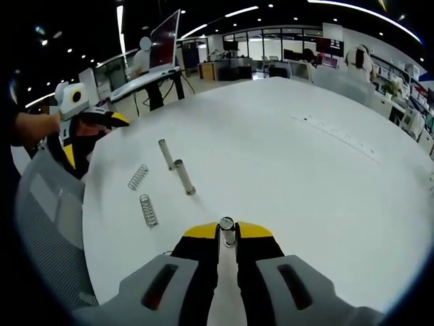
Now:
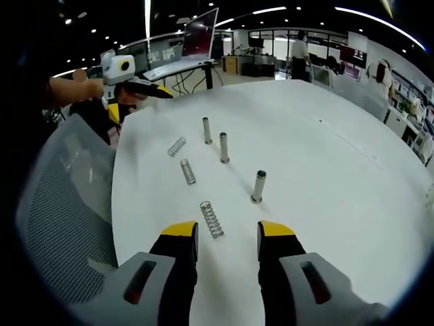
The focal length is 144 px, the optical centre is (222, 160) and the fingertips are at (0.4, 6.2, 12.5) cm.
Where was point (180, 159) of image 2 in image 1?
[139, 195]
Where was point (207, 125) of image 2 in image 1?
[166, 149]
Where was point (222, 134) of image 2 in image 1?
[177, 162]
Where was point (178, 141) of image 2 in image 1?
[138, 171]
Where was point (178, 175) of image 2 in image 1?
[138, 215]
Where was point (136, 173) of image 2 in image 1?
[102, 211]
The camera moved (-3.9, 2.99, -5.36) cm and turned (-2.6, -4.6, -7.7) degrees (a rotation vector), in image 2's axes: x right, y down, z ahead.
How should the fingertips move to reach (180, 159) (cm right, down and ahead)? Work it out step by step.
Same point in image 1: (139, 195)
Lens distortion: too large to triangulate
Estimated depth ≈ 27.6 cm
Right of the camera ≈ -8.4 cm
Down from the camera ≈ -0.2 cm
Offset = (right, down, depth) - fingertips = (-8.4, -0.2, 27.6) - (0.4, 6.2, 12.5) = (-8.8, -6.4, 15.1) cm
Between the fingers? no
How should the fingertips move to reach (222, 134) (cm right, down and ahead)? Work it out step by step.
Same point in image 1: (177, 162)
Lens distortion: small
With the camera's turn undone = (177, 162) rotated by (2.6, 4.6, 7.7) degrees = (190, 150)
Parallax in x = 190 - 222 = -32 px
Pixels from centre = 190 - 222 = -32 px
Depth = (focal length * move right - pixels from centre * move ahead) / parallax = (144 * (-3.9) - (-32) * (-5.36)) / (-32) = (-561.6 - 171.52) / (-32) = -733.12 / (-32) = 22.9 cm
Right of the camera ≈ -0.1 cm
Down from the camera ≈ -4.3 cm
Offset = (right, down, depth) - fingertips = (-0.1, -4.3, 22.9) - (0.4, 6.2, 12.5) = (-0.5, -10.5, 10.4) cm
Between the fingers? no
